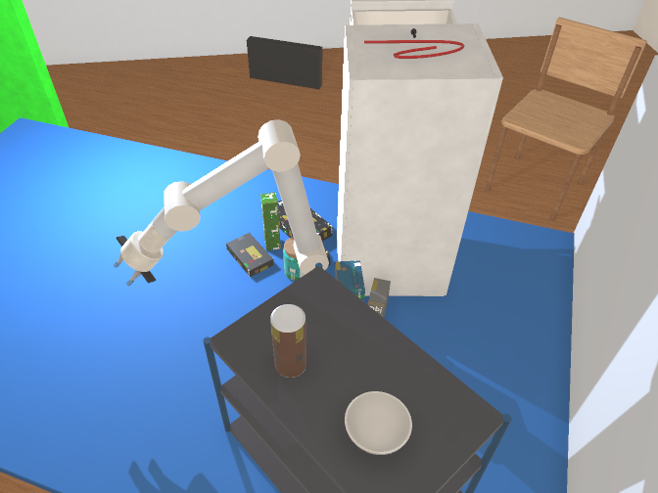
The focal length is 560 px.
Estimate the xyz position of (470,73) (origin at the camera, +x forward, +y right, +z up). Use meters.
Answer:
(1.049, 0.259, 0.317)

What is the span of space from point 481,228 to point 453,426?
0.89 meters

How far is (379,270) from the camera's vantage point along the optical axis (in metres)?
1.41

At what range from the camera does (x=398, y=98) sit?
3.477 feet

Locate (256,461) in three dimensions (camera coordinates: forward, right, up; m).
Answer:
(1.153, -0.150, -0.442)

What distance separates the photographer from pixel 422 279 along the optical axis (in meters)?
1.43

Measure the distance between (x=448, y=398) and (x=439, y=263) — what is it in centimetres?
53.0

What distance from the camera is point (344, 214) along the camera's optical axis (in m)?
1.27

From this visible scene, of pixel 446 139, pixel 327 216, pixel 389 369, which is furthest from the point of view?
pixel 327 216

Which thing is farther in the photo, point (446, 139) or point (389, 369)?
point (446, 139)

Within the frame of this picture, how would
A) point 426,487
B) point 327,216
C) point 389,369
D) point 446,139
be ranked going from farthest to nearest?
1. point 327,216
2. point 446,139
3. point 389,369
4. point 426,487

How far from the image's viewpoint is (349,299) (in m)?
1.04

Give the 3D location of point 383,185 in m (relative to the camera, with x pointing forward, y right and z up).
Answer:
(1.210, 0.116, 0.130)

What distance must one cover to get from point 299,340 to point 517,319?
0.78m

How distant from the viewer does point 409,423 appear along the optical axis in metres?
0.84

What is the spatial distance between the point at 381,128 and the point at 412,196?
192 mm

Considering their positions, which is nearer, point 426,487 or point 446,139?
point 426,487

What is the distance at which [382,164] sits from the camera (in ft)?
3.84

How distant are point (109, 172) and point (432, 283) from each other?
1106 mm

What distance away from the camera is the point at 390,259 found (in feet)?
4.52

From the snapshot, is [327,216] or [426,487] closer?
[426,487]

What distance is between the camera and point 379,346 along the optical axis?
0.97m

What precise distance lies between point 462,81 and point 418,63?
95 millimetres
